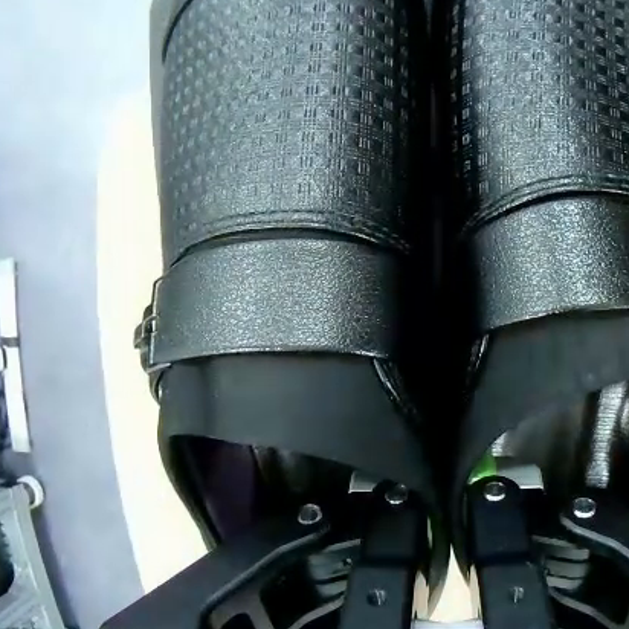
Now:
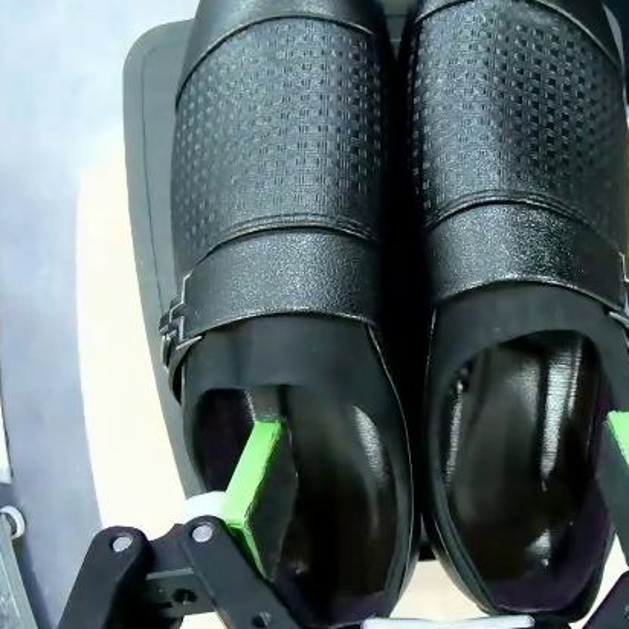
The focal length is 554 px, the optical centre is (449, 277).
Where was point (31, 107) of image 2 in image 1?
[50, 76]
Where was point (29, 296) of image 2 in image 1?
[49, 265]
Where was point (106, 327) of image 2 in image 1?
[122, 289]
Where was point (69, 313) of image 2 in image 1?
[89, 281]
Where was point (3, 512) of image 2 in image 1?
[22, 481]
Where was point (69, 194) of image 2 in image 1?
[89, 162]
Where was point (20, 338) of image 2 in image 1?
[39, 307]
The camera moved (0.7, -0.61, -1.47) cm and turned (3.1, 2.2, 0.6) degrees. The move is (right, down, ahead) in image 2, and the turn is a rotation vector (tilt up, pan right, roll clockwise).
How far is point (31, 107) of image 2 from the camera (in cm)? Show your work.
Same point in image 1: (50, 76)
Lens distortion: too large to triangulate
Depth by eye ≈ 116.4 cm
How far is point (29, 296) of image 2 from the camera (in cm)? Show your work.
Same point in image 1: (49, 265)
Lens distortion: too large to triangulate
Depth by eye ≈ 113.7 cm
